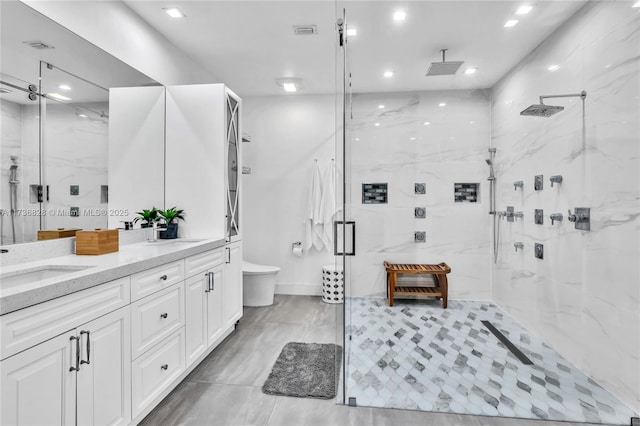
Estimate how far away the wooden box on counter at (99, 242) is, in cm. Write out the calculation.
Edge pixels: (74, 242), (119, 242)
Real size ≈ 25.0 cm
Apparent size = 119 - 74 = 45 px
Focal length ≈ 320 px
Depth = focal length × real size / apparent size = 320 × 25.0 / 45 = 177.8 cm
